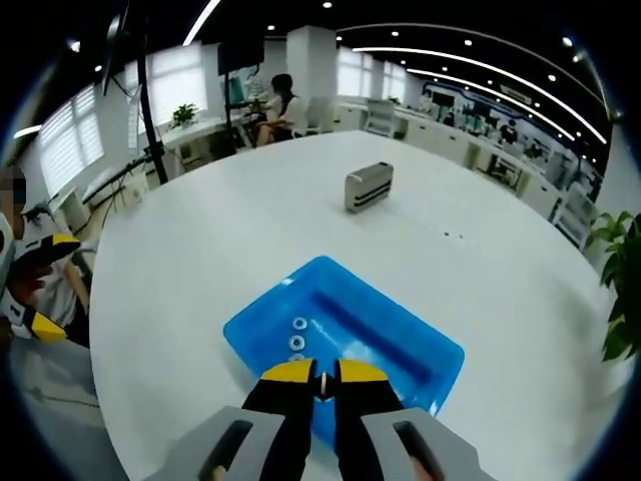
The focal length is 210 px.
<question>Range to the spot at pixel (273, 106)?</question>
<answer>It's 1.656 m away.</answer>
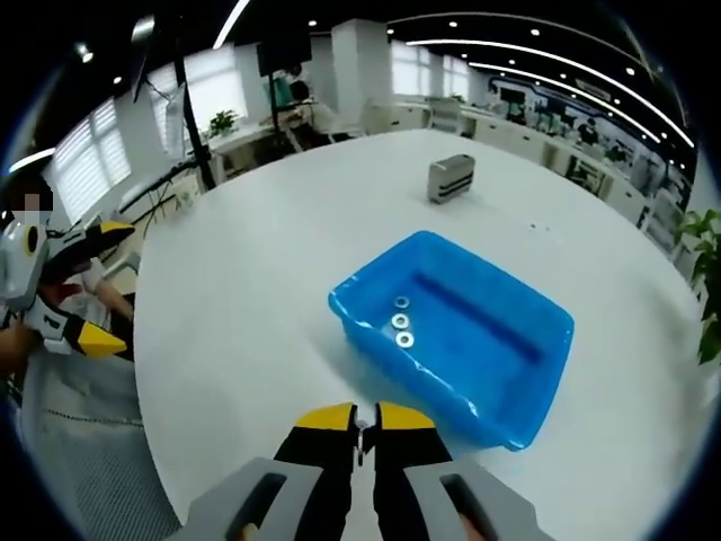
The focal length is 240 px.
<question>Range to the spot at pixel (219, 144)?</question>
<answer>It's 1.474 m away.</answer>
